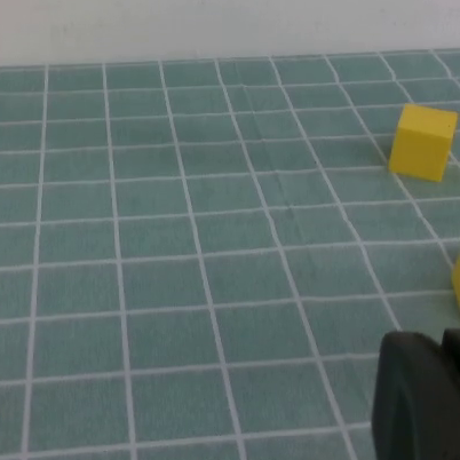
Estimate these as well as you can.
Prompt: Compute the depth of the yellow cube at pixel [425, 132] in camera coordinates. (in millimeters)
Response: 475 millimeters

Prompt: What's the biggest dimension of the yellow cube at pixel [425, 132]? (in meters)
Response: 0.050 meters

